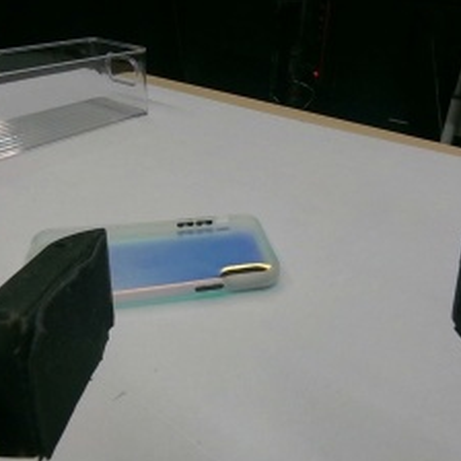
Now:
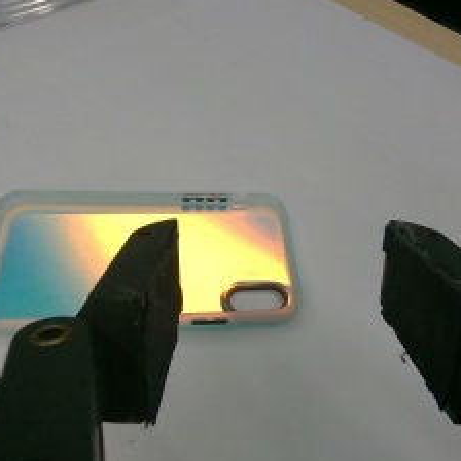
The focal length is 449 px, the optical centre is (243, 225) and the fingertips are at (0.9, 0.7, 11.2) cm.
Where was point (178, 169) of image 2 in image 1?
[172, 210]
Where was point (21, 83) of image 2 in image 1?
[42, 178]
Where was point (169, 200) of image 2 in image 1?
[167, 227]
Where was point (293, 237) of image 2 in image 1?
[270, 237]
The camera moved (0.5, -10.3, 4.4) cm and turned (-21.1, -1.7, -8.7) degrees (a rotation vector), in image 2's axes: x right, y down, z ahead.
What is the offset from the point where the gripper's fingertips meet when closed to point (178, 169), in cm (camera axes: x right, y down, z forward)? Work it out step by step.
In image 1: (172, 210)
Lens distortion: small
Without the rotation = (172, 210) rotated by (21.1, 1.7, 8.7) degrees = (197, 24)
Shift in y = 24 - 169 = -145 px
Pixels from centre = 24 - 225 = -201 px
Depth = (focal length * move down - pixels from centre * move ahead) / shift = (449 * (-10.3) - (-201) * 4.4) / (-145) = (-4624.7 - (-884.4)) / (-145) = -3740.3 / (-145) = 25.8 cm
Right of the camera = (x - centre x) * depth / focal length = (178 - 243) * 25.8 / 449 = -3.7 cm
Down from the camera = (y - centre y) * depth / focal length = (169 - 225) * 25.8 / 449 = -3.2 cm
Offset = (right, down, depth) - fingertips = (-3.7, -3.2, 25.8) - (0.9, 0.7, 11.2) = (-4.6, -3.9, 14.6) cm
Between the fingers? no
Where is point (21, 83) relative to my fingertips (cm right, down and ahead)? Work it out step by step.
In image 1: (42, 178)
Lens distortion: small
Without the rotation = (42, 178) rotated by (21.1, 1.7, 8.7) degrees = (57, -36)
Shift in y = -36 - 83 = -119 px
Pixels from centre = -36 - 225 = -261 px
Depth = (focal length * move down - pixels from centre * move ahead) / shift = (449 * (-10.3) - (-261) * 4.4) / (-119) = (-4624.7 - (-1148.4)) / (-119) = -3476.3 / (-119) = 29.2 cm
Right of the camera ≈ -14.6 cm
Down from the camera ≈ -9.4 cm
Offset = (right, down, depth) - fingertips = (-14.6, -9.4, 29.2) - (0.9, 0.7, 11.2) = (-15.5, -10.1, 18.0) cm
Between the fingers? no
